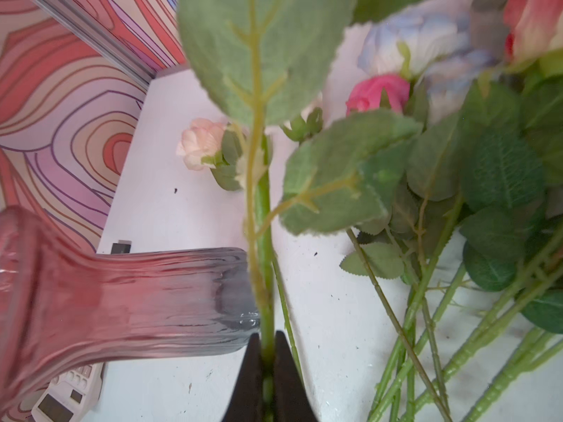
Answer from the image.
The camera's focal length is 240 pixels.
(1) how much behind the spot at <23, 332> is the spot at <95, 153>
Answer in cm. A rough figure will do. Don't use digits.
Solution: Forty-one centimetres.
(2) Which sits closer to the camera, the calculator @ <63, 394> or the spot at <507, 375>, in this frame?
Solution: The spot at <507, 375>.
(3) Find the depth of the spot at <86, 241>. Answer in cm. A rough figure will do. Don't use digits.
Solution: Fifty centimetres.
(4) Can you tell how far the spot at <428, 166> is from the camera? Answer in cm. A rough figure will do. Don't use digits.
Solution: Eighteen centimetres.
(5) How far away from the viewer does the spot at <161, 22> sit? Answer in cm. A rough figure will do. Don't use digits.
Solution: Forty-two centimetres.
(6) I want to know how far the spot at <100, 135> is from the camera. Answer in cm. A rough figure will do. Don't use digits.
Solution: Fifty centimetres.
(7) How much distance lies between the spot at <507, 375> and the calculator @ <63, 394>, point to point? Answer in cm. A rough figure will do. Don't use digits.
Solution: Fifty-six centimetres.
